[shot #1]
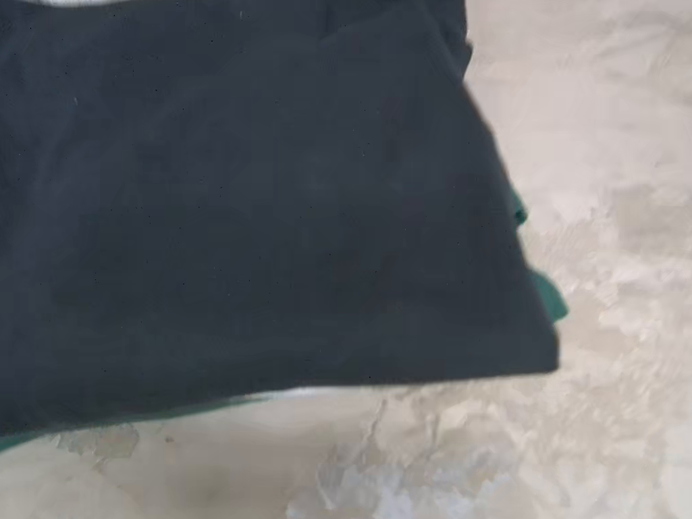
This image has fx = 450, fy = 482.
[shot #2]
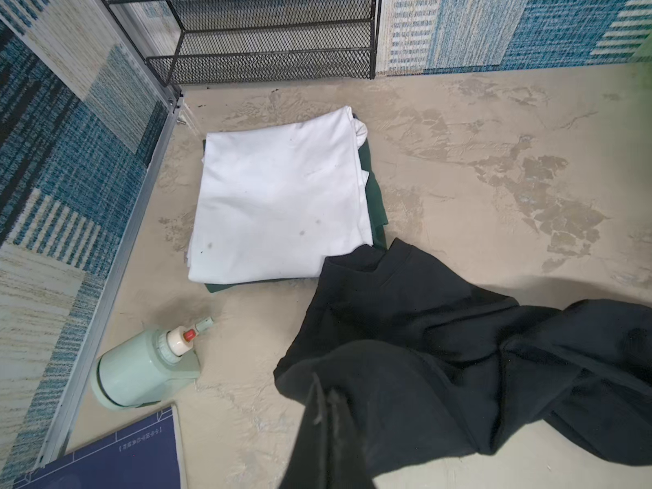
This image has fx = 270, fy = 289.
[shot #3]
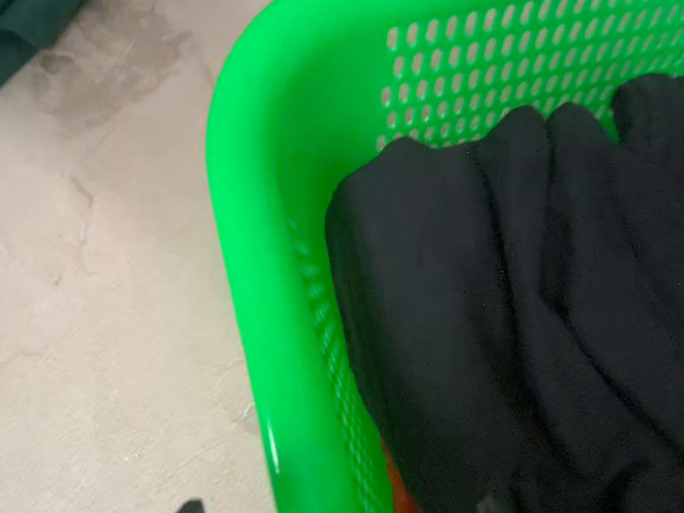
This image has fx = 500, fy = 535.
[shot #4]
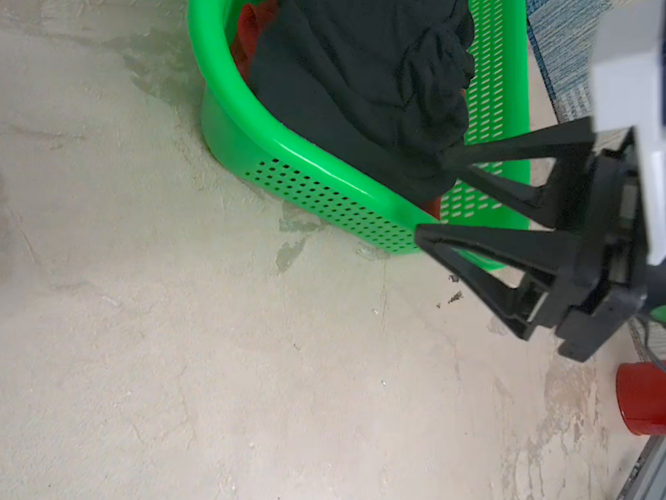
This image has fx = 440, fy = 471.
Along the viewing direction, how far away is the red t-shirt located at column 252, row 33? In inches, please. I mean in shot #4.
11.9 inches
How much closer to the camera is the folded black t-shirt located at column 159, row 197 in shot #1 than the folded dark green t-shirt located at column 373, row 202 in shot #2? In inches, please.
7.4 inches
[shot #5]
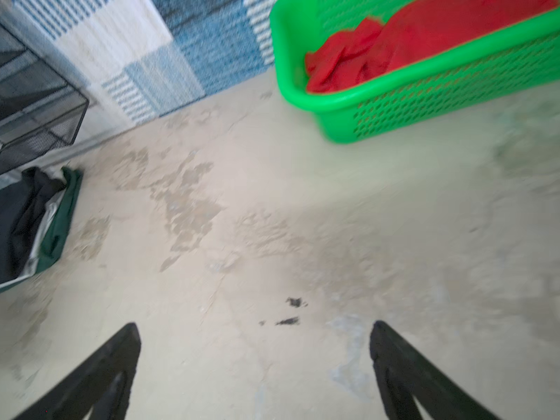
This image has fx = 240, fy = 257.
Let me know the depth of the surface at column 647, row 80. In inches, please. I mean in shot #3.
7.4 inches
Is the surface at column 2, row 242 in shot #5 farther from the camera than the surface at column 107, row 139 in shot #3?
Yes
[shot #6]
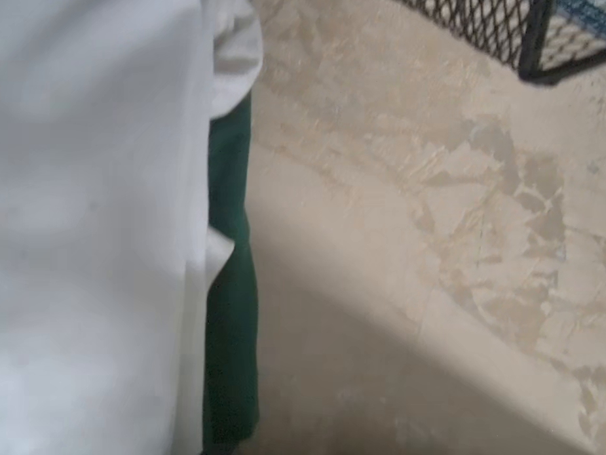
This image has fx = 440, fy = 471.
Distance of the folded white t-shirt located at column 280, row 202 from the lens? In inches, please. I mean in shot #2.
14.4 inches
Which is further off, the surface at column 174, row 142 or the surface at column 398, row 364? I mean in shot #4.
The surface at column 398, row 364
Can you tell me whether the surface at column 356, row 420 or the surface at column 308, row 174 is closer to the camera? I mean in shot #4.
The surface at column 308, row 174
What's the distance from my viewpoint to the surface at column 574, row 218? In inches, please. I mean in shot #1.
9.3 inches
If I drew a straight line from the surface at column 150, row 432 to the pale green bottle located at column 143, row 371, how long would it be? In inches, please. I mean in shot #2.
4.1 inches
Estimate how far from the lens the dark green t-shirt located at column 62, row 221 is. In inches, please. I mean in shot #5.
16.3 inches
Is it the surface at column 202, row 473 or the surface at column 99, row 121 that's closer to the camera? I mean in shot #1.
The surface at column 202, row 473
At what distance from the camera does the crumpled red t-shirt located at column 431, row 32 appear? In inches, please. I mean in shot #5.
11.1 inches
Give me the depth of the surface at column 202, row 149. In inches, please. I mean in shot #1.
8.0 inches
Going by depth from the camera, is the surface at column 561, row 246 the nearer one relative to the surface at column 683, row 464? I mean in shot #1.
No
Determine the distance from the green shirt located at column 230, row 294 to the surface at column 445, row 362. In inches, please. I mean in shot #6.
4.9 inches
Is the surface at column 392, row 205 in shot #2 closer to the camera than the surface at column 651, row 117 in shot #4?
No
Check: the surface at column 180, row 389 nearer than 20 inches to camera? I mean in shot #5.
Yes
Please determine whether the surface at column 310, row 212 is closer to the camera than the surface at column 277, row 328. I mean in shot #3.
No
